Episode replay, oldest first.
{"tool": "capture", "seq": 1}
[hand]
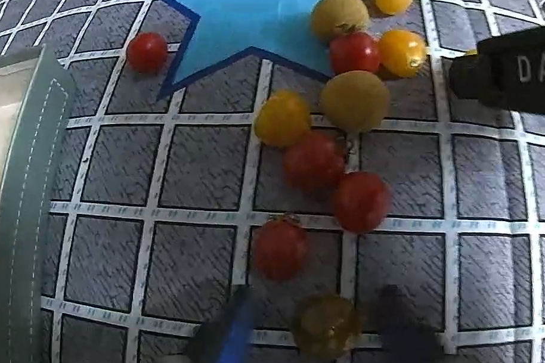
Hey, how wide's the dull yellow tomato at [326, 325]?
0.8 in
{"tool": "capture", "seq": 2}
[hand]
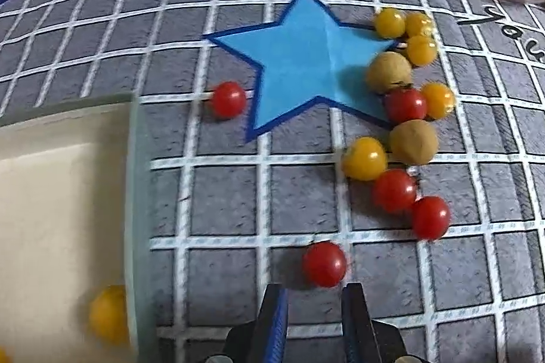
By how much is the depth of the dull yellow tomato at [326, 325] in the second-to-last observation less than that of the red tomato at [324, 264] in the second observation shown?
2.0 in
